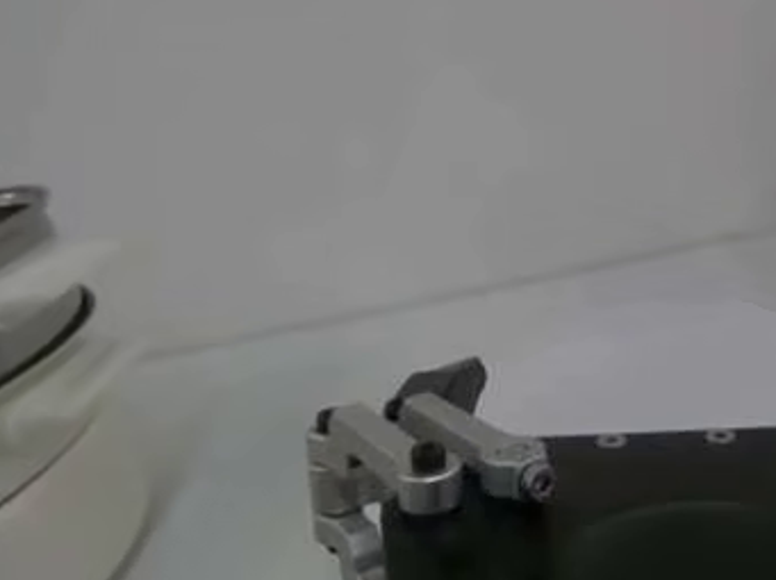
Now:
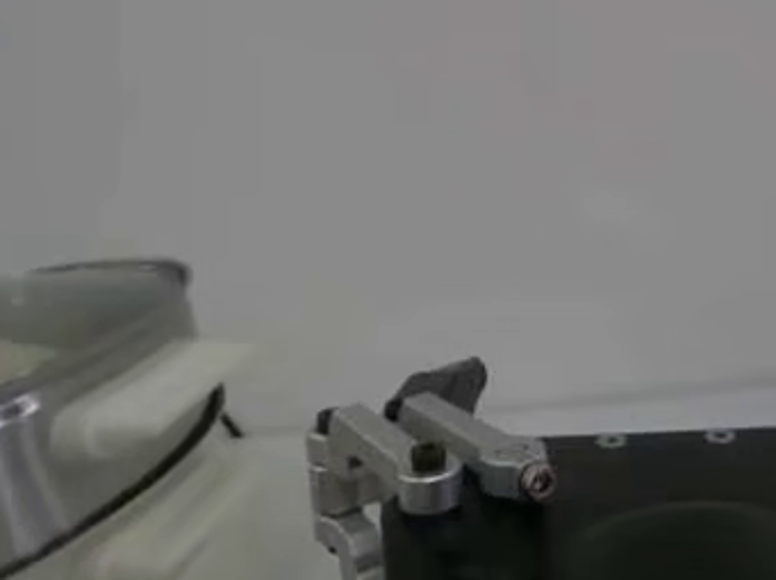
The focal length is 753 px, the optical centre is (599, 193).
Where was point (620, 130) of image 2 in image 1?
[445, 49]
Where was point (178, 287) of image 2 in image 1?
[38, 206]
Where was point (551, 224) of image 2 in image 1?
[391, 139]
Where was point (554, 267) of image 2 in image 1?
[397, 179]
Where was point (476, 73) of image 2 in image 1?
[305, 3]
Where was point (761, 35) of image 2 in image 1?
out of view
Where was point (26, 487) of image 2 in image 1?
out of view
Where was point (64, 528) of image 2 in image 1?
out of view
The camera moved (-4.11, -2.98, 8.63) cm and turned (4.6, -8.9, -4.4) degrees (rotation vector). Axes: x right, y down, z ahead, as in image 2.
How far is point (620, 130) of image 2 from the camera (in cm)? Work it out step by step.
In image 1: (445, 49)
Lens distortion: small
Without the rotation = (445, 49) rotated by (-4.6, 8.9, 4.4) degrees = (574, 106)
Shift in x = 574 − 620 = -46 px
Pixels from centre = 574 − 599 = -25 px
Depth = (focal length × move right − pixels from centre × move ahead) ÷ shift = (753 × (-4.11) − (-25) × 8.63) ÷ (-46) = (-3094.83 − (-215.75)) ÷ (-46) = -2879.08 ÷ (-46) = 62.6 cm
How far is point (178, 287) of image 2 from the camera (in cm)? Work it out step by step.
In image 1: (38, 206)
Lens distortion: too large to triangulate
Estimated depth ≈ 41.5 cm
